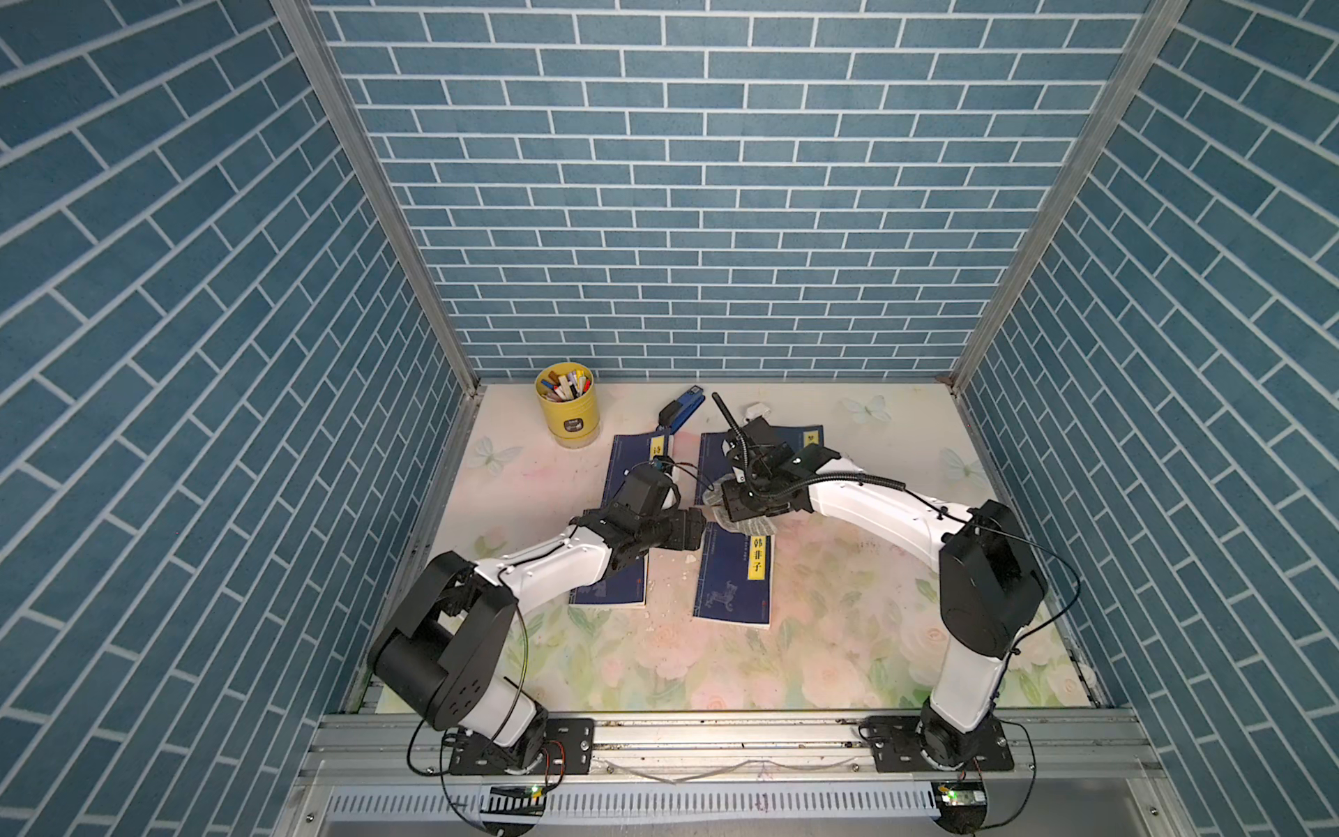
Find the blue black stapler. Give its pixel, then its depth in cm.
(672, 416), 110.8 cm
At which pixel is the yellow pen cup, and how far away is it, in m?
(570, 406), 1.004 m
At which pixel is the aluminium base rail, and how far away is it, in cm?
(614, 748), 76.4 cm
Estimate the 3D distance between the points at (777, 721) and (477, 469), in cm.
74.7
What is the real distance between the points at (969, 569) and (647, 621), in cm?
55.7
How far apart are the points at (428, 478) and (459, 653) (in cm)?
76.5
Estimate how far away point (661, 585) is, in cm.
91.0
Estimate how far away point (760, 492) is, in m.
0.681
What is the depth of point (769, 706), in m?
0.791
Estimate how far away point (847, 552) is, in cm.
96.0
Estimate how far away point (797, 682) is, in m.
0.814
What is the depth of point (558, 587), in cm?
56.3
